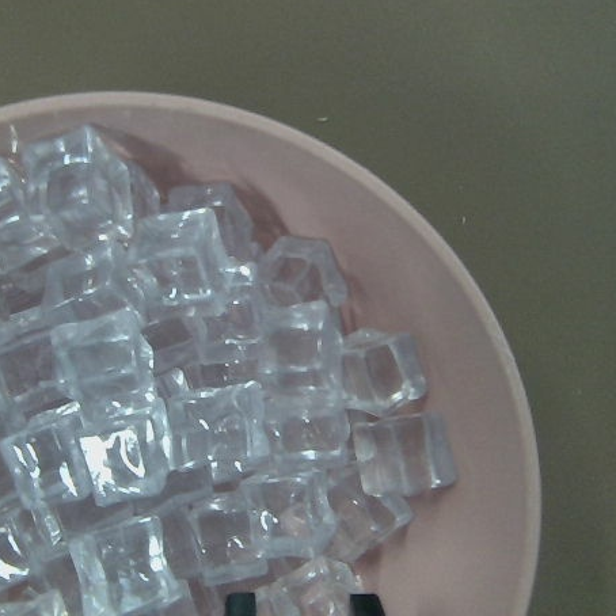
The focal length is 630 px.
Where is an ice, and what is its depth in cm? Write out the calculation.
Location: (403, 452)
Edge pixels: (358, 465), (448, 446)
Span in the image = √((448 - 358)² + (465 - 446)²) = 92 px
Actual span ≈ 2.8 cm
Distance from the camera = focal length · actual span / span in the image = 630 · 2.8 / 92 = 19.2 cm
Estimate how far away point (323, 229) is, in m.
0.187
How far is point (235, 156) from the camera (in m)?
0.169
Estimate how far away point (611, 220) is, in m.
0.260
